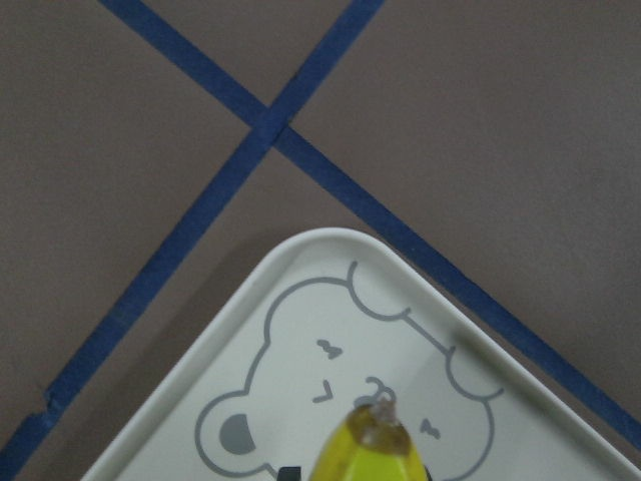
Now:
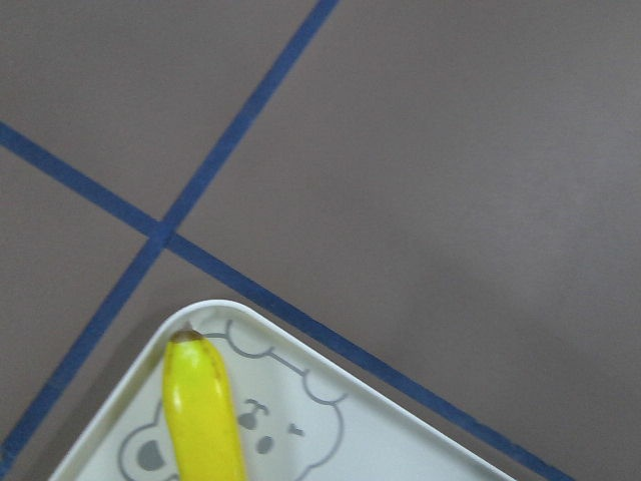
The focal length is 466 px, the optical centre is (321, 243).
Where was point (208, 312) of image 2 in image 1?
[329, 246]
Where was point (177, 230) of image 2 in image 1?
[291, 124]
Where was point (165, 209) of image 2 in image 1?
[276, 91]
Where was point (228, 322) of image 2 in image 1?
[352, 264]
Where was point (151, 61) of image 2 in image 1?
out of view
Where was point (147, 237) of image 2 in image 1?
[250, 128]
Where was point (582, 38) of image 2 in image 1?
out of view
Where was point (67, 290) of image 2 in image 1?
[137, 189]
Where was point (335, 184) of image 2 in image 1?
[519, 84]
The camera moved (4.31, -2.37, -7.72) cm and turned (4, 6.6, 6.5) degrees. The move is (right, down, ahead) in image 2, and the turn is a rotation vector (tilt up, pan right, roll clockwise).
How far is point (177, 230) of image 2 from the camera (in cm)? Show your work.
Match in image 1: (291, 124)
Lens distortion: small
Without the rotation = (291, 124) rotated by (-4, -6.6, -6.5) degrees = (226, 164)
Disparity in y = 164 - 230 = -66 px
Pixels from centre = 164 - 243 = -79 px
Depth = (focal length * move down - pixels from centre * move ahead) / disparity = (466 * (-2.37) - (-79) * (-7.72)) / (-66) = (-1104.42 - 609.88) / (-66) = -1714.3 / (-66) = 26.0 cm
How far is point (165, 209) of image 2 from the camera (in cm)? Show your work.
Match in image 1: (276, 91)
Lens distortion: small
Without the rotation = (276, 91) rotated by (-4, -6.6, -6.5) degrees = (207, 133)
Disparity in y = 133 - 209 = -76 px
Pixels from centre = 133 - 243 = -110 px
Depth = (focal length * move down - pixels from centre * move ahead) / disparity = (466 * (-2.37) - (-110) * (-7.72)) / (-76) = (-1104.42 - 849.2) / (-76) = -1953.62 / (-76) = 25.7 cm
